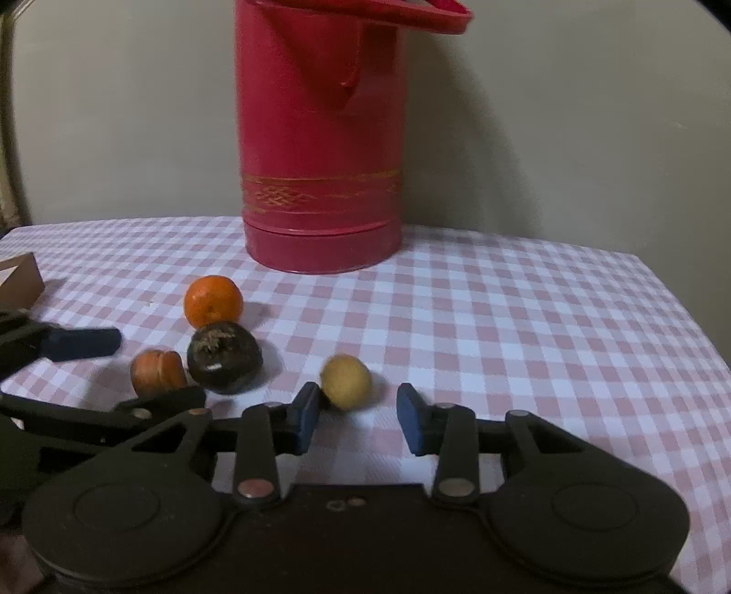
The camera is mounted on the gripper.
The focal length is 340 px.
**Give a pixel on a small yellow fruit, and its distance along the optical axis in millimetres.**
(346, 382), 138mm

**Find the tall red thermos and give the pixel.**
(320, 183)

